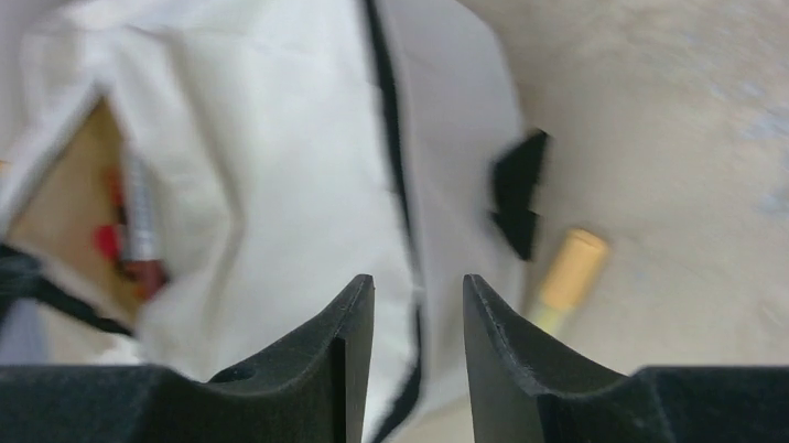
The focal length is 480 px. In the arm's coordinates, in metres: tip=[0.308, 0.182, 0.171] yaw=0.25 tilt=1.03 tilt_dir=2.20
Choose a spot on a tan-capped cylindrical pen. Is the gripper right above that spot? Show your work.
Tan-capped cylindrical pen: pixel (570, 271)
Where the gripper would land: (553, 269)
Offset right in the image ≈ 0.009 m
Offset up in the image ≈ -0.001 m
Image right, in the arm's axes = (cos(yaw), sin(yaw)) = (cos(0.25), sin(0.25)) = (0.969, 0.247)
Image up, in the arm's axes = (-sin(yaw), cos(yaw)) = (-0.247, 0.969)
Move = offset right × image right + offset up × image up = 0.009 × (0.969, 0.247) + (-0.001) × (-0.247, 0.969) = (0.009, 0.001) m
Target = tip + move = (0.308, 0.182) + (0.009, 0.001) = (0.317, 0.183) m
Distance to move = √(0.009² + 0.001²) = 0.009 m
Lined up (within 0.02 m)? 0.009 < 0.02, so yes
